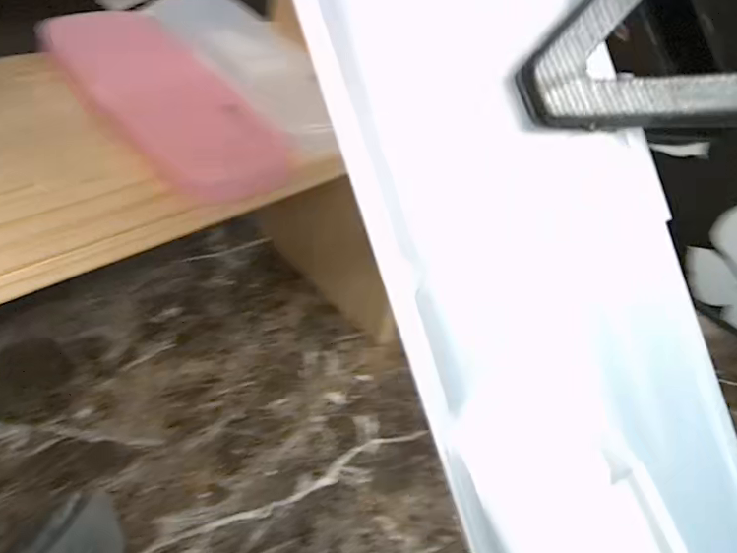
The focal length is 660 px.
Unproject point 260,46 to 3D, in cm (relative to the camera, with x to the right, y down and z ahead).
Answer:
(-7.8, -16.0, 48.4)

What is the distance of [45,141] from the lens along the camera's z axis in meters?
0.39

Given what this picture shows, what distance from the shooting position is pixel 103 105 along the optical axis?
1.331ft

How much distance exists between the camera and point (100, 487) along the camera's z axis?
49.2 centimetres

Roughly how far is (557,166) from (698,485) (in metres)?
0.08

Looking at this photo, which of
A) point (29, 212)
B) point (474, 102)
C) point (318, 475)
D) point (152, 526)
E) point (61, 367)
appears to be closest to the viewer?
point (474, 102)

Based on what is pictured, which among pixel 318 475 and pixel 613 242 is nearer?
pixel 613 242

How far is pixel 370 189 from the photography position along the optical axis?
14.6 cm

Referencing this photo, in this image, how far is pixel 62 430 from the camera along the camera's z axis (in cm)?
51.9

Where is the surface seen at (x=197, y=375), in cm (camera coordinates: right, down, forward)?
(-13.0, 6.7, 56.6)

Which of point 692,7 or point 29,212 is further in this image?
point 29,212

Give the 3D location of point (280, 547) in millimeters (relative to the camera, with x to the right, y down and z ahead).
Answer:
(-52, 159, 478)

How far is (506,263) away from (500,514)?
0.05 metres

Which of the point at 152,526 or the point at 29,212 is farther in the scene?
the point at 152,526

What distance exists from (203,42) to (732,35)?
402mm

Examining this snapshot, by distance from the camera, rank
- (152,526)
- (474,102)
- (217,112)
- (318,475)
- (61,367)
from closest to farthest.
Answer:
(474,102) < (217,112) < (152,526) < (318,475) < (61,367)

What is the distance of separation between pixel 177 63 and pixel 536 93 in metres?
0.35

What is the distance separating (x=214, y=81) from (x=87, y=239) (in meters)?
0.14

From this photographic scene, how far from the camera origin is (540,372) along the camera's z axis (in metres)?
0.16

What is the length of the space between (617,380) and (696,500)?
1.37 inches

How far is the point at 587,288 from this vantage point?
6.12 inches

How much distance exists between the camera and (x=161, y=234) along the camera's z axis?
36.9cm

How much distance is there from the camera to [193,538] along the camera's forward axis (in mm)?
475
